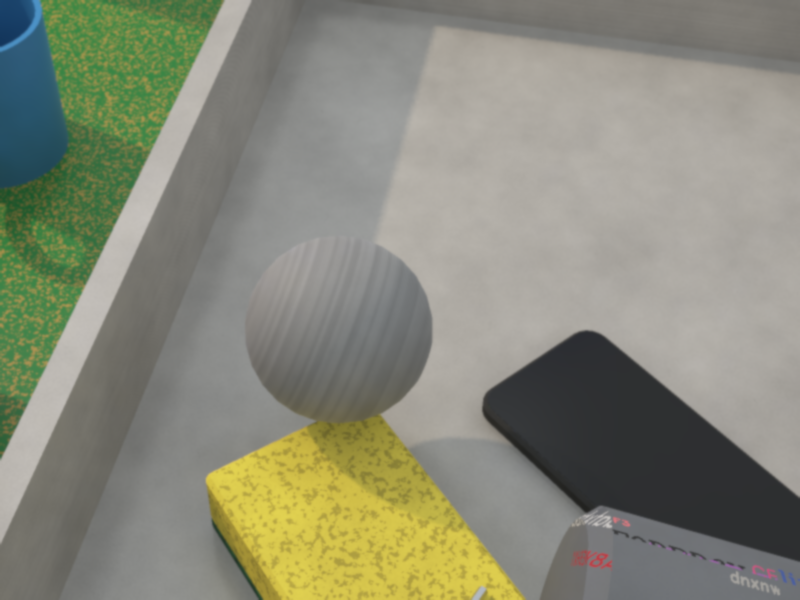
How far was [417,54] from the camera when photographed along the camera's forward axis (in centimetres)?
72.3

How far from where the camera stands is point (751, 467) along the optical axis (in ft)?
1.723

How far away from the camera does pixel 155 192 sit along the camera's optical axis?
0.533m

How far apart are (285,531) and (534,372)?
14.5cm

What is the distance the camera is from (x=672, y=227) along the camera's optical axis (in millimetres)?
633

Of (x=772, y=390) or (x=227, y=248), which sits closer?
(x=772, y=390)

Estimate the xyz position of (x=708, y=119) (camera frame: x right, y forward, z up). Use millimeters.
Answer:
(169, 691, 99)

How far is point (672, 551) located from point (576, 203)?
27.8cm

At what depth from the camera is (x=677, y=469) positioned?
52.3 centimetres

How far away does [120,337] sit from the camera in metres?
0.507

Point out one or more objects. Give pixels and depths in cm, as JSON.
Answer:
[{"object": "ball", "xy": [338, 329], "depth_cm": 45.4}]

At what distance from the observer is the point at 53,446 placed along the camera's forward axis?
1.481 feet

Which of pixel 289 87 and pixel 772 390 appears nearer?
pixel 772 390

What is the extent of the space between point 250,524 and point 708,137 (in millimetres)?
351

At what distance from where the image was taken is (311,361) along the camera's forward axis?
45.7 centimetres

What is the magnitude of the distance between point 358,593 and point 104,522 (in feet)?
0.389

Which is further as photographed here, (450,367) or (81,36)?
(81,36)

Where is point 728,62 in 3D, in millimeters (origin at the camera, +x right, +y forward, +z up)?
(189, 727, 137)
